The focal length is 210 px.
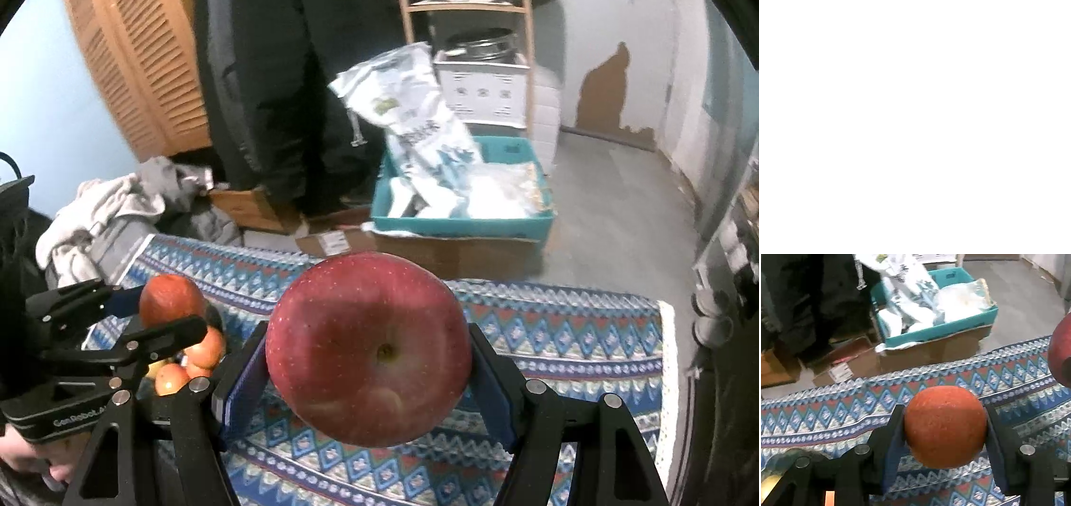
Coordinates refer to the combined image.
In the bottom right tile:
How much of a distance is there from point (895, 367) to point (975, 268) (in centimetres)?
127.4

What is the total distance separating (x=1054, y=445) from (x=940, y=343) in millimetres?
407

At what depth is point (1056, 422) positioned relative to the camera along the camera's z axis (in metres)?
0.354

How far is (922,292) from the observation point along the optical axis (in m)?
0.551

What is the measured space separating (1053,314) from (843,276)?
1250 millimetres

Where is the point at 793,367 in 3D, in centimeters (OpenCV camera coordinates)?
(-56.7, -4.4, 83.7)

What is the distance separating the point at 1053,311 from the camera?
3.613 ft

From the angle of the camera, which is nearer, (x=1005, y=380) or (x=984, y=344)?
(x=1005, y=380)

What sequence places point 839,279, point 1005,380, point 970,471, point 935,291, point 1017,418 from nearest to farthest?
1. point 970,471
2. point 1017,418
3. point 1005,380
4. point 839,279
5. point 935,291

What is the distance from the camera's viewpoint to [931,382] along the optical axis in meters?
0.405

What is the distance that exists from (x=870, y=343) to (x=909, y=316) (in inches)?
9.98

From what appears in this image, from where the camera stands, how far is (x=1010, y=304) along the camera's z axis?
1.144 meters

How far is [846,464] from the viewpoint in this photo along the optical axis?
7.2cm

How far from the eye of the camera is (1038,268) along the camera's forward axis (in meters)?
1.395

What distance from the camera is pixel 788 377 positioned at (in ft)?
2.684

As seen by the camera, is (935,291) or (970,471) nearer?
(970,471)

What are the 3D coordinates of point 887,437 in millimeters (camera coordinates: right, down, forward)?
(-13, 26, 90)

